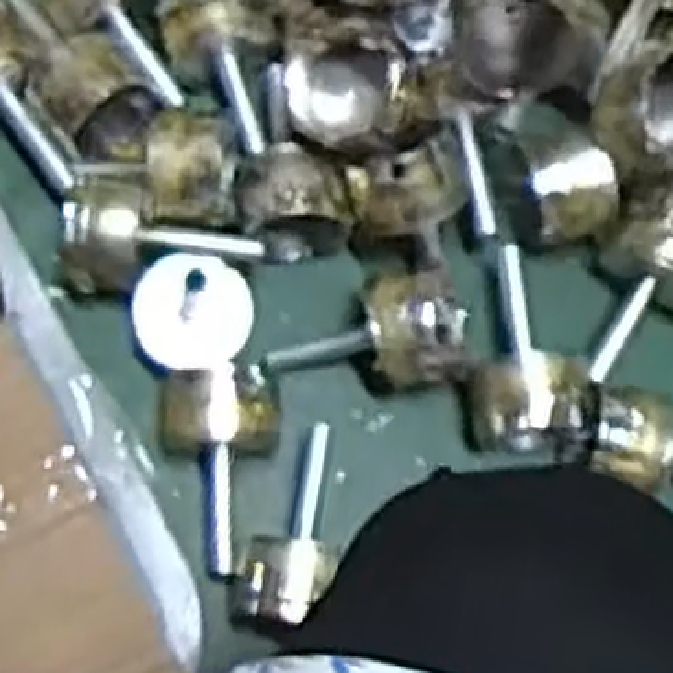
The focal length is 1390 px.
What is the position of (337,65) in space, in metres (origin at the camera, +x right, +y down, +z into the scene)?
(0.000, -0.149, 0.763)

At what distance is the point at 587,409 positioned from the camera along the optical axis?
0.731 m

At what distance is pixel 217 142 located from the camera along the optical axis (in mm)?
740

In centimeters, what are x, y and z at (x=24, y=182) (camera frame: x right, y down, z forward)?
(-18.2, -9.0, 79.7)

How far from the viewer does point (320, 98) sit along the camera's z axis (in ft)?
2.523

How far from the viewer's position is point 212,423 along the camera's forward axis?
2.365ft

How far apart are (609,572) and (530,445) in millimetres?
396

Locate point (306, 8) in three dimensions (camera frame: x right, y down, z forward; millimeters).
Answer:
(-17, -185, 783)

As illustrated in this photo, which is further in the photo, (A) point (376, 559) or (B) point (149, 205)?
(B) point (149, 205)

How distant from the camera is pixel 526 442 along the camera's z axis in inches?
29.53

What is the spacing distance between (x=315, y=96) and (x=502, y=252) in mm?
135

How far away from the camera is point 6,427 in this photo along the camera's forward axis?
0.460m

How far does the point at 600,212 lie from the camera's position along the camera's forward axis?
76.9 centimetres

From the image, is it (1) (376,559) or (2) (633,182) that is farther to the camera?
(2) (633,182)

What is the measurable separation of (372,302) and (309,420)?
0.079 meters

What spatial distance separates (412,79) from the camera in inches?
29.96

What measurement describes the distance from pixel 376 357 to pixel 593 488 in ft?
1.219

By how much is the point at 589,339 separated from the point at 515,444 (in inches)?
3.41

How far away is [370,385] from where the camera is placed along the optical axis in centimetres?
78.2

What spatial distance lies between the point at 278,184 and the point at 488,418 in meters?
0.166
